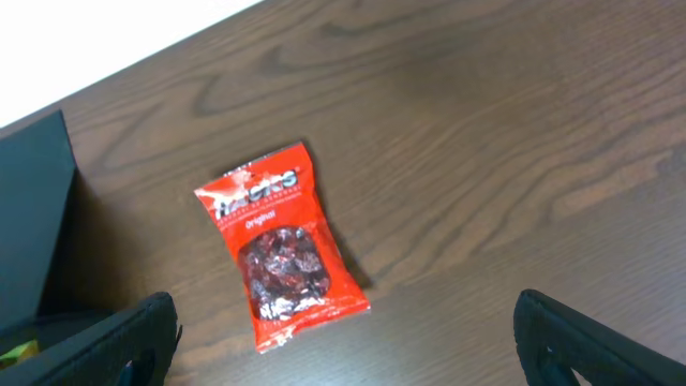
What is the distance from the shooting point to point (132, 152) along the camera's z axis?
38.7 centimetres

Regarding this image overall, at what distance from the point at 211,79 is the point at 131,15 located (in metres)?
0.110

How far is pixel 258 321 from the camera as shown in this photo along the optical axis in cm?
30.9

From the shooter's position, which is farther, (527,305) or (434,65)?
(434,65)

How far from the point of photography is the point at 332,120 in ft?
1.183

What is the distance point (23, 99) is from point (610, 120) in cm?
64.6

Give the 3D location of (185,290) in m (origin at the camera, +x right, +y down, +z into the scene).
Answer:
(-0.155, 0.100, 0.350)

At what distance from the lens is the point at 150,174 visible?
1.242 ft

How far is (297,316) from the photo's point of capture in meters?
0.303

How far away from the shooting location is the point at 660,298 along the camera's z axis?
29.1 centimetres

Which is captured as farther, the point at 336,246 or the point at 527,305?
the point at 336,246

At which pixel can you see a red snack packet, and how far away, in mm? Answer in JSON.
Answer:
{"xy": [280, 257], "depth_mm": 312}

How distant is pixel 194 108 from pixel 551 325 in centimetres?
39.3

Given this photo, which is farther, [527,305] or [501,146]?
[501,146]

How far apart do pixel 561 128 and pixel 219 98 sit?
1.152ft

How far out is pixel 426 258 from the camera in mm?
323

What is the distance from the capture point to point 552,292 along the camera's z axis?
0.303m

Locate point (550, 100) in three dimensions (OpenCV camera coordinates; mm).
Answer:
(204, -88, 334)
